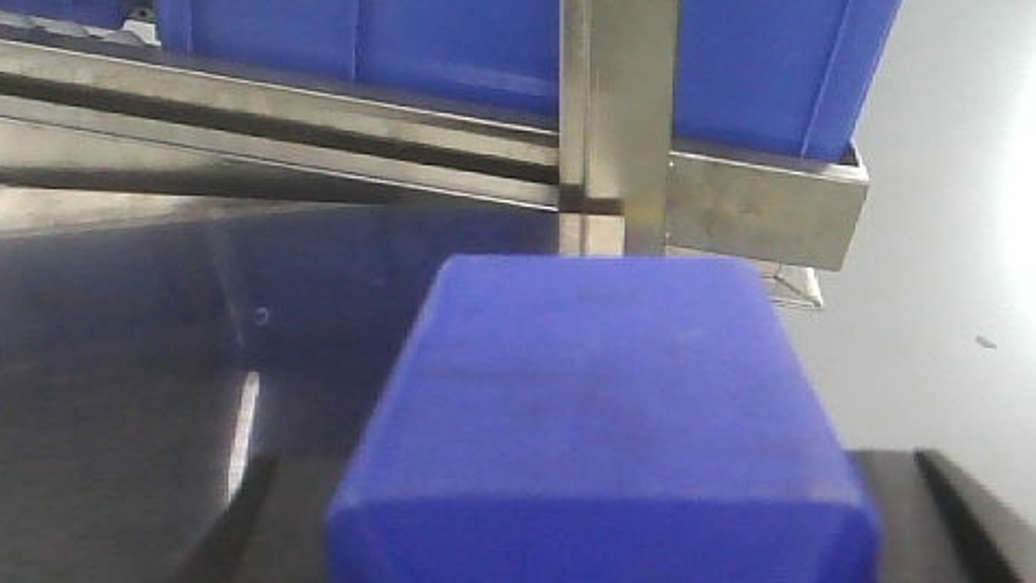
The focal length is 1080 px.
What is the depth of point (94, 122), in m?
0.625
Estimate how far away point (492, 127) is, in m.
0.642
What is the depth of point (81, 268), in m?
0.553
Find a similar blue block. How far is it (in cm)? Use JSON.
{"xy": [603, 521], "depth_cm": 7.7}
